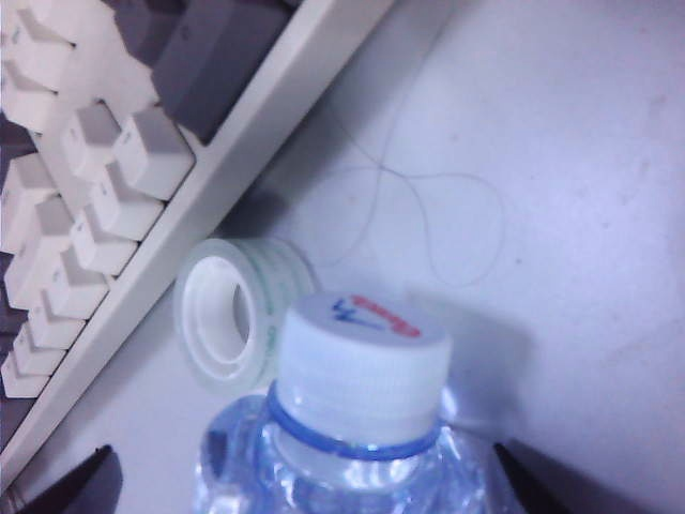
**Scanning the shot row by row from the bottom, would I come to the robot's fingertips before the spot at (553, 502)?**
No.

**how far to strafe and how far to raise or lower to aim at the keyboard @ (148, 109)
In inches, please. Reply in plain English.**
The gripper is lined up with the keyboard once it moves 1.7 inches to the left and 1.9 inches up.

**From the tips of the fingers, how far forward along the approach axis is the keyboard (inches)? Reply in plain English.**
The gripper's remaining advance to be level with the keyboard is 2.4 inches.

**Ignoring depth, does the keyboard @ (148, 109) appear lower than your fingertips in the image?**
No.

